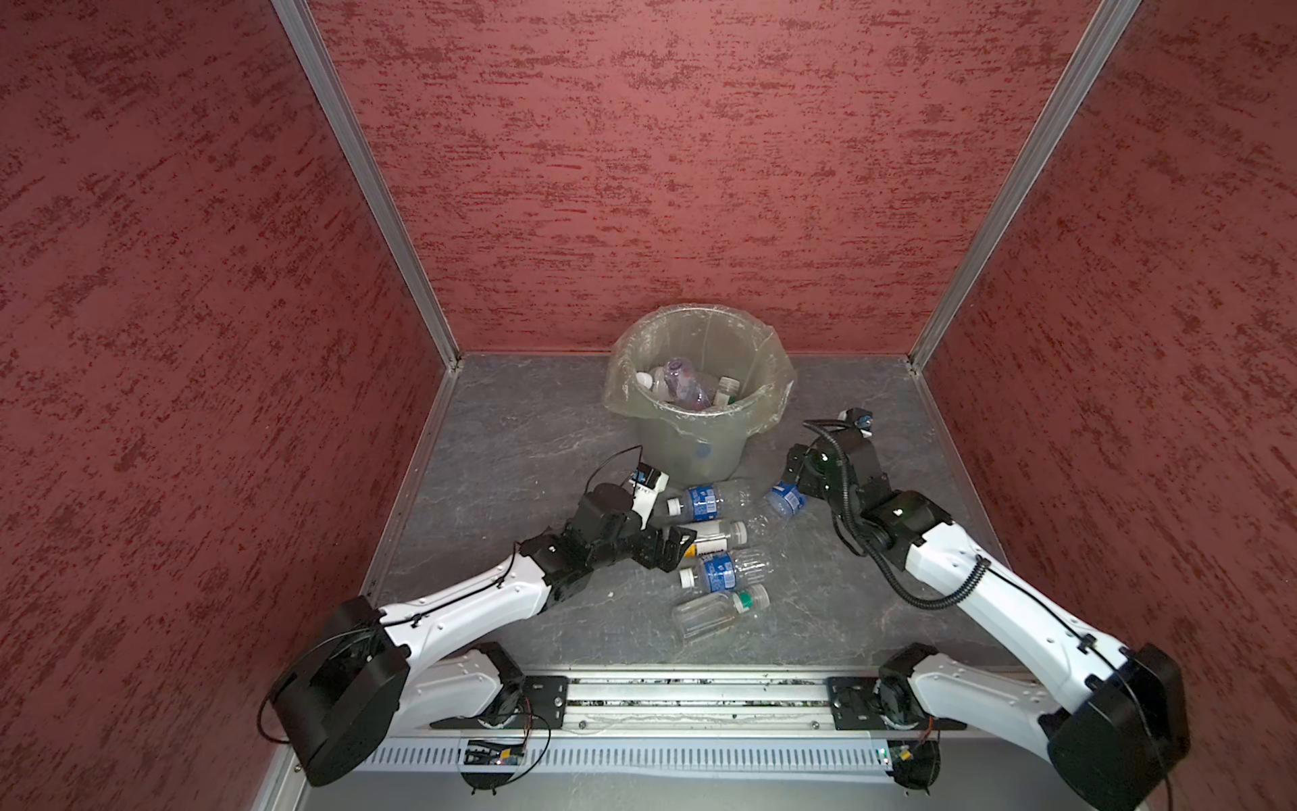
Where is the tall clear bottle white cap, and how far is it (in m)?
(682, 384), 0.913 m
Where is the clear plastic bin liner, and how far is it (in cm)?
(698, 364), 101.6 cm
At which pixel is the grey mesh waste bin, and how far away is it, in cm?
(703, 379), 100.0 cm
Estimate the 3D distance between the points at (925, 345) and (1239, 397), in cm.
66.7
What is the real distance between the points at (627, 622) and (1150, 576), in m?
0.766
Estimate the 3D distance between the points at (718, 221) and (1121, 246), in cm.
63.3
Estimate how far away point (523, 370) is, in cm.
121.7
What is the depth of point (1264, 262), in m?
0.548
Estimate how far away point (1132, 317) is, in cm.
70.3
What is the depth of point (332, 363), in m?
0.831
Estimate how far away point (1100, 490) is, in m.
0.758
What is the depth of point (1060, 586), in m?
0.835
